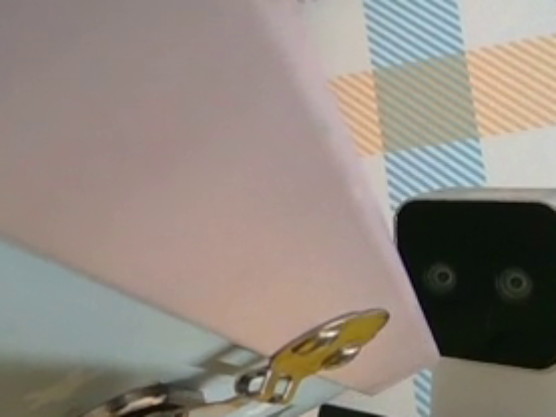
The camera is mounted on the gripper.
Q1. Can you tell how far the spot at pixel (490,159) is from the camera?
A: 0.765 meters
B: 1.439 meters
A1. A

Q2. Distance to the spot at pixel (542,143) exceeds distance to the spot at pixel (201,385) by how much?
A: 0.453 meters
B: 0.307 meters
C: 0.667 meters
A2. C

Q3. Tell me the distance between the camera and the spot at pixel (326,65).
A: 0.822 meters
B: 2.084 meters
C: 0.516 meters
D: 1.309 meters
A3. A

